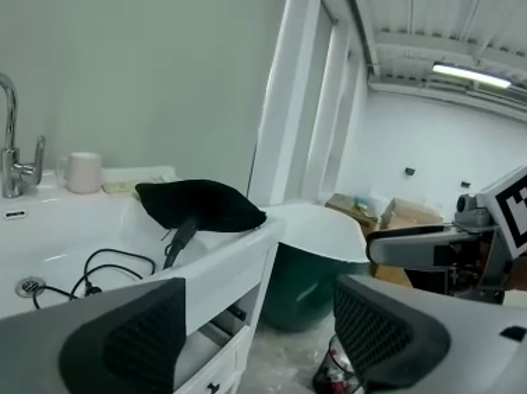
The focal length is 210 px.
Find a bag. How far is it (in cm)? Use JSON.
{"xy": [201, 201], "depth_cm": 46.6}
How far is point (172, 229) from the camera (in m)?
0.44
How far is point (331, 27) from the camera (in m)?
2.13
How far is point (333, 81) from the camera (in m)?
2.20
